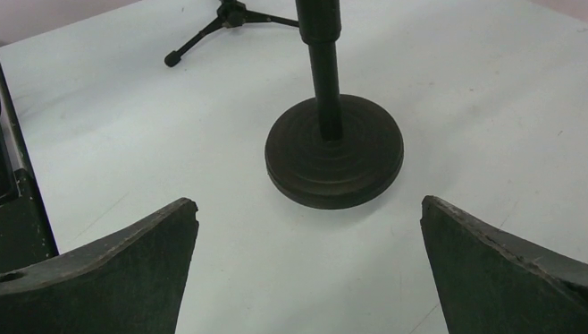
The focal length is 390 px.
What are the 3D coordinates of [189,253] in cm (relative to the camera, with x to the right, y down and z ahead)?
(-3.8, 3.1, 14.2)

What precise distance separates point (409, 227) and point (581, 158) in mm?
193

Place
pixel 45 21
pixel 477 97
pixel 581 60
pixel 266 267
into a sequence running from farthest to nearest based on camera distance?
pixel 45 21, pixel 581 60, pixel 477 97, pixel 266 267

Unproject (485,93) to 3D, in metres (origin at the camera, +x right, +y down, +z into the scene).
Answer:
(0.224, -0.086, 0.437)

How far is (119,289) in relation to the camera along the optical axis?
9.0 centimetres

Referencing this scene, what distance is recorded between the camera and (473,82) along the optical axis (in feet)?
1.48

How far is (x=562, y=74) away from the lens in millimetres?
448

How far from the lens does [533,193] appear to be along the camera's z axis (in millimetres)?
341

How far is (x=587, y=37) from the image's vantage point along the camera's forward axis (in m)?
0.49

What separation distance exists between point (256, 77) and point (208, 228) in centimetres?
22.6

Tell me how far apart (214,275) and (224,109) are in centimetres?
21.0

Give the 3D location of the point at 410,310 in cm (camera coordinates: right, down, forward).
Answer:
(8.7, 10.7, 28.4)

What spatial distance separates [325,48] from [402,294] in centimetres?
19.1

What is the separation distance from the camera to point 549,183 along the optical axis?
346 mm

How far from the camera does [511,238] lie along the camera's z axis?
99 millimetres

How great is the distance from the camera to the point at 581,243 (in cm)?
30.4

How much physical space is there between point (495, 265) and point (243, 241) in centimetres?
26.6

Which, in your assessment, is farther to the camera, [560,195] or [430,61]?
[430,61]

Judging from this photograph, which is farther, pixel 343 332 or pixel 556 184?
pixel 556 184

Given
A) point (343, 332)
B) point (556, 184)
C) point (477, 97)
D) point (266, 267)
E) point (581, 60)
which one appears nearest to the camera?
point (343, 332)

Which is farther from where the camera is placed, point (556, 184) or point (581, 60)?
point (581, 60)

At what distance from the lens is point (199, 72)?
51.3 cm

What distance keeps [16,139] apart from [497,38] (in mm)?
621
